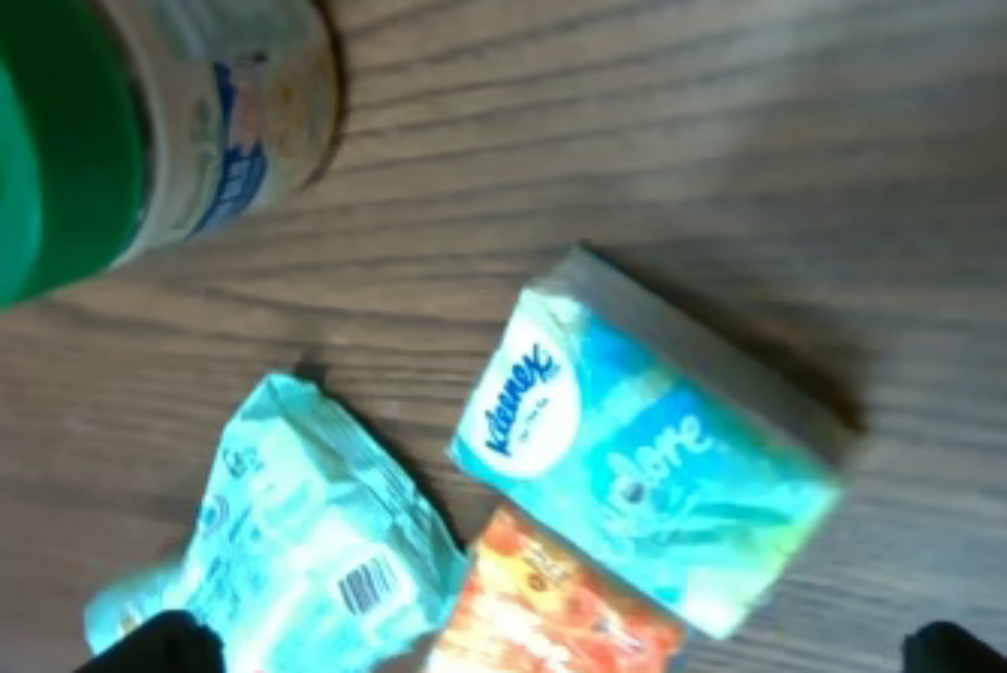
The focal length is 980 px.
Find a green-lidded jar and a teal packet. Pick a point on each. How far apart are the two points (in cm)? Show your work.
Green-lidded jar: at (58, 82), depth ≈ 15.9 cm
Teal packet: at (640, 436), depth ≈ 19.3 cm
Gap in the image plane ≈ 11.5 cm
Depth gap = 19.3 - 15.9 = 3.4 cm
Distance = √(gap in the image plane² + depth gap²) = √(11.5² + 3.4²) = 12.0 cm
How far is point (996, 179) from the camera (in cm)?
17.8
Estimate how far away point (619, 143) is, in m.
0.20
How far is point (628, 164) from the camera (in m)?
0.20
